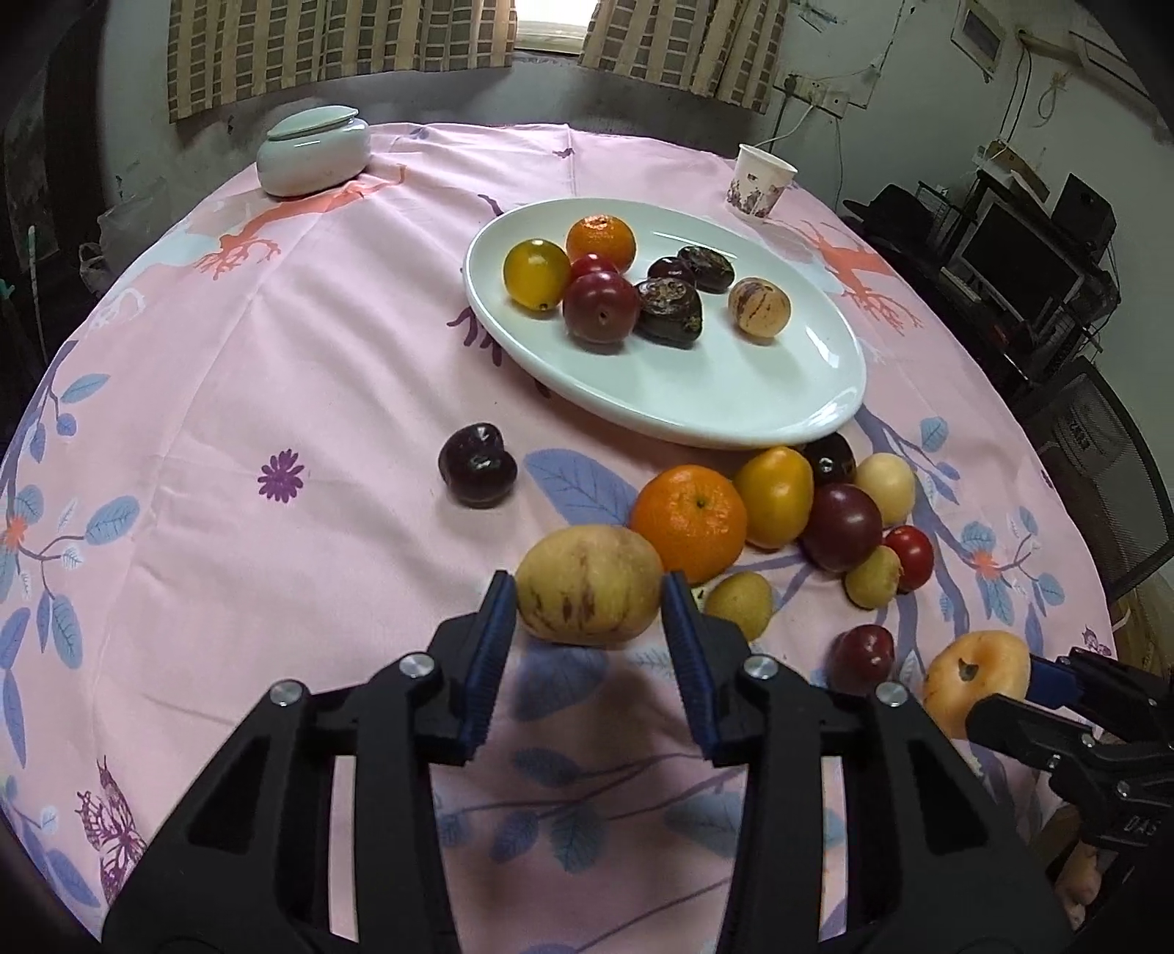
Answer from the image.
[request] Any idea how wide the dark plum is? Answer in millimetres. Answer in JSON.
[reply] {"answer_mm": 28}
[request] Which one is closer up, the pale green lidded jar or the white oval plate? Answer in JSON.
[reply] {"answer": "white oval plate"}
[request] Let me know the depth of the yellow tomato. Answer in millimetres. Answer in JSON.
[reply] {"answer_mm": 168}
[request] Which is farther out, the dark plum or the paper cup? Answer in JSON.
[reply] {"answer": "paper cup"}
